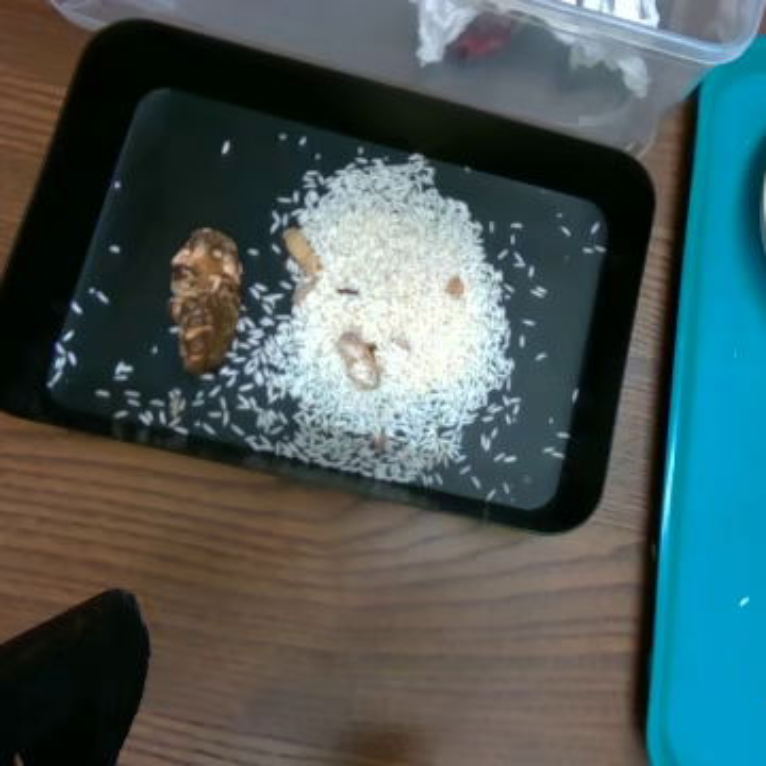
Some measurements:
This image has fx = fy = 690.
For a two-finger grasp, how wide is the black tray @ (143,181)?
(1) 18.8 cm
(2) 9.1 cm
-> (1) 18.8 cm
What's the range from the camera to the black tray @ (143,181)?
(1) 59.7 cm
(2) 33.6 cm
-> (2) 33.6 cm
